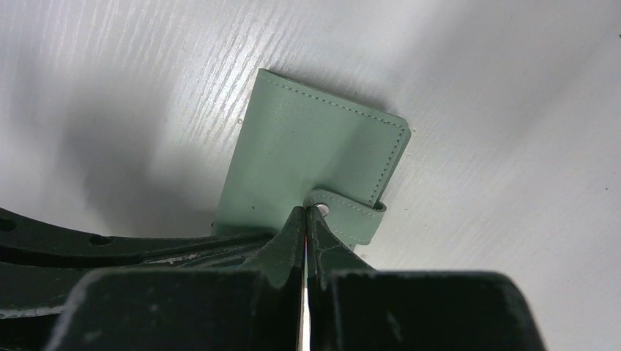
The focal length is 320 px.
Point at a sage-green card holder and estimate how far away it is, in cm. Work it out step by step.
Location: (320, 146)
Edge pixels: (234, 150), (380, 195)
Size in the image = √((380 - 234)² + (195 - 150)²) = 153 px
Actual size ≈ 7.8 cm
Depth = focal length × actual size / size in the image = 320 × 7.8 / 153 = 16.3 cm
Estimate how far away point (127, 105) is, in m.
0.16
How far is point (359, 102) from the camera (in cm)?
15.5
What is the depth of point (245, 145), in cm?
16.1
